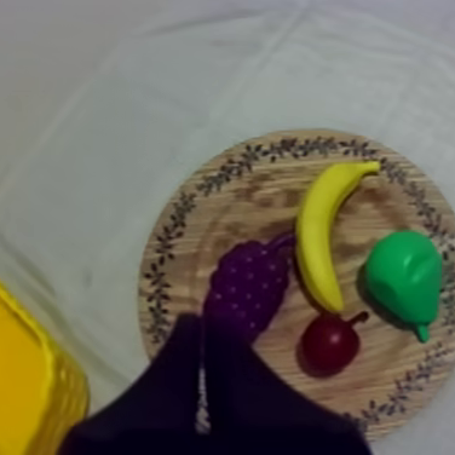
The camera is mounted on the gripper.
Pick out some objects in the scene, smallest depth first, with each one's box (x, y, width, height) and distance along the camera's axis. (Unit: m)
green toy pear: [365, 231, 77, 111]; 0.358 m
red toy cherry: [300, 311, 68, 64]; 0.369 m
purple toy grapes: [203, 232, 92, 110]; 0.398 m
yellow toy banana: [296, 161, 84, 151]; 0.424 m

